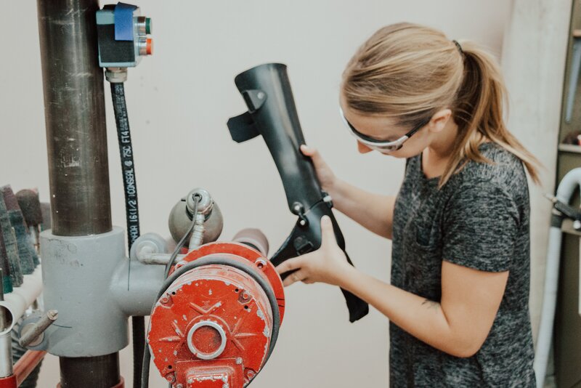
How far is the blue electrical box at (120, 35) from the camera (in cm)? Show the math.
Edge pixels: (123, 3), (123, 67)
Actual span ≈ 9.1 cm
Apparent span = 67 - 3 = 64 px
Focal length ≈ 530 px
Depth = focal length * actual span / apparent span = 530 * 9.1 / 64 = 75.4 cm
